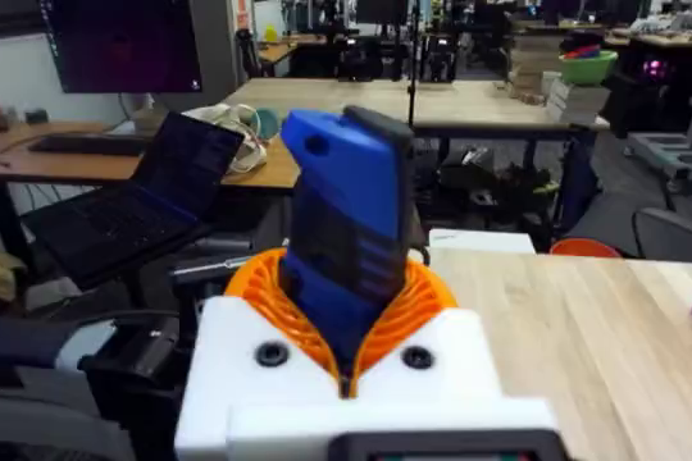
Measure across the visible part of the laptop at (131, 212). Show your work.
Actual size ~ 41.0 cm
Endpoints: (60, 263), (241, 135)
Size in the image = sqrt((241 - 60)**2 + (263 - 135)**2) = 222 px
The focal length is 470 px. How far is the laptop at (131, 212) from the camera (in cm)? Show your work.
Depth = focal length * actual size / size in the image = 470 * 41.0 / 222 = 86.8 cm
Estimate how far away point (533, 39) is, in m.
2.401
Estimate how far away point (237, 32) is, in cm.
312.9
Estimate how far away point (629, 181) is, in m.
3.459
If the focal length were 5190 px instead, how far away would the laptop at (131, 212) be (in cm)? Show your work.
Depth = focal length * actual size / size in the image = 5190 * 41.0 / 222 = 958.5 cm
